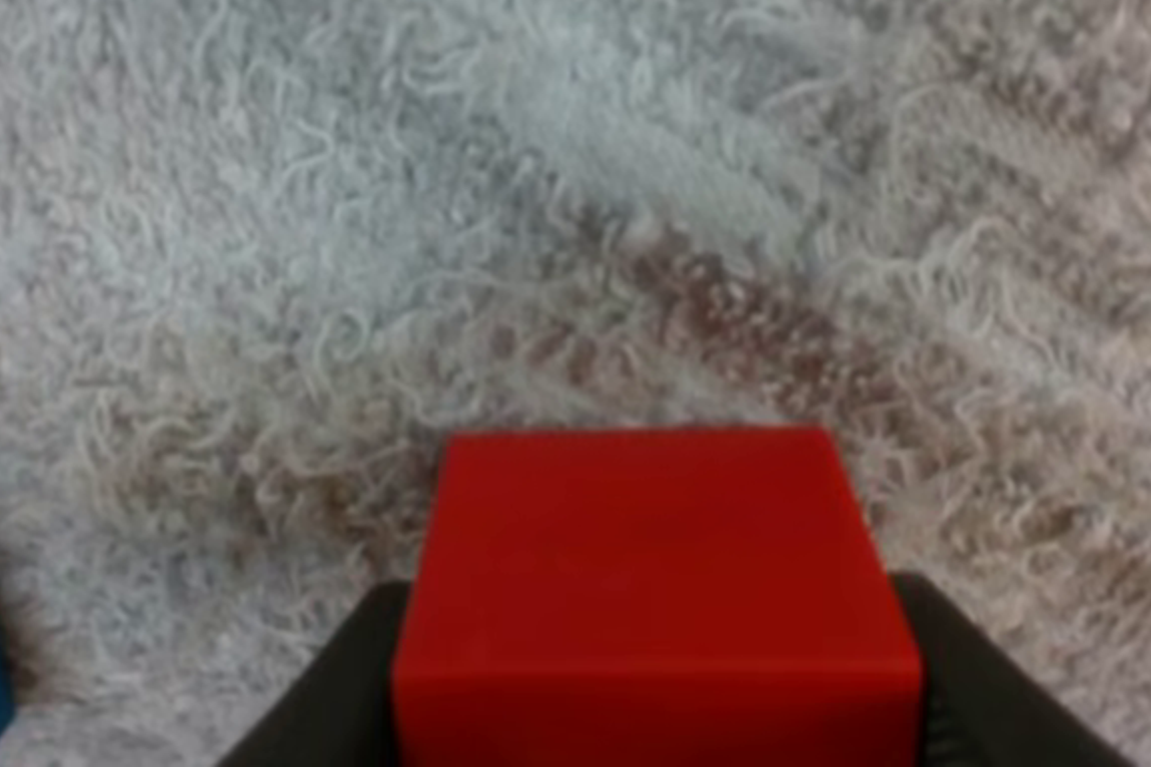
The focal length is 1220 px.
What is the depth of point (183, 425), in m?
0.12
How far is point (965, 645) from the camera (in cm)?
8.6
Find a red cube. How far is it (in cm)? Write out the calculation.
Location: (651, 575)
Endpoints: (411, 597), (895, 597)
Span in pixels = 895 - 411 = 484 px
Real span ≈ 3.5 cm
Depth = focal length * real span / span in pixels = 1220 * 3.5 / 484 = 8.8 cm
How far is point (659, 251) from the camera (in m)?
0.11
